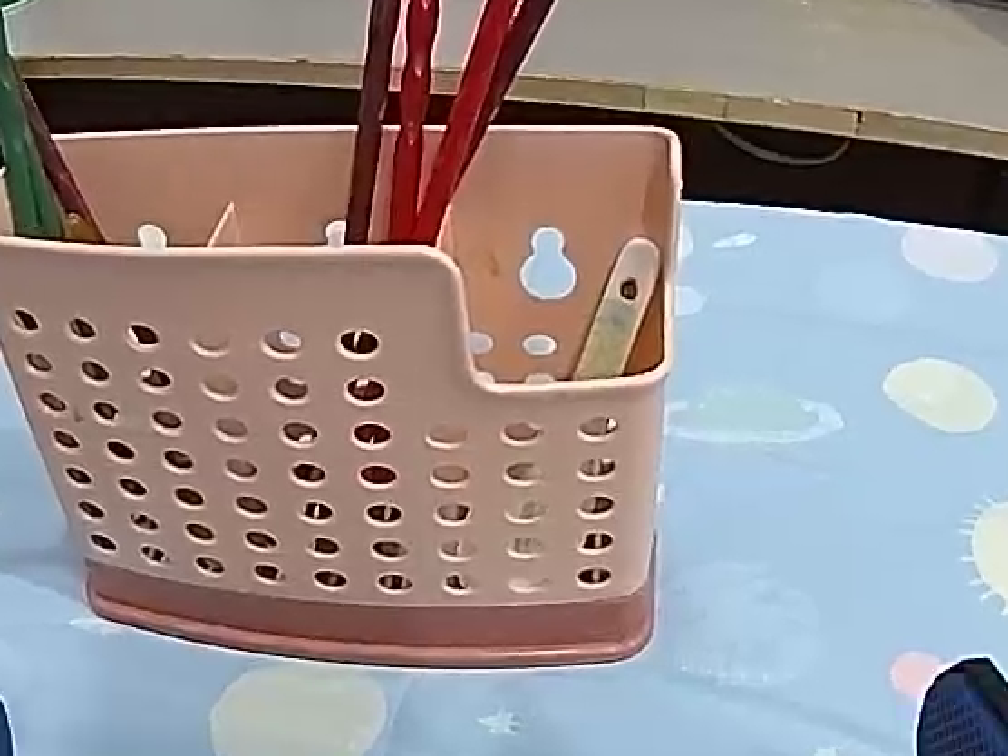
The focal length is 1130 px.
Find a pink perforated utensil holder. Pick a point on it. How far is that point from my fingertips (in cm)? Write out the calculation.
Where the fingertips would meet: pixel (478, 681), depth ≈ 12.9 cm
Pink perforated utensil holder: pixel (294, 441), depth ≈ 29.0 cm
Forward = object depth - fingertip depth = 29.0 - 12.9 = 16.1 cm
Right of the fingertips ≈ -4.6 cm
Down from the fingertips ≈ -1.8 cm
Total distance = sqrt(forward^2 + right^2 + down^2) = sqrt(16.1^2 + (-4.6)^2 + (-1.8)^2) = 16.8 cm
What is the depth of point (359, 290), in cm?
25.7
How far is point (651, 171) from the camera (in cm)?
29.8
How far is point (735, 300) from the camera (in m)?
0.479
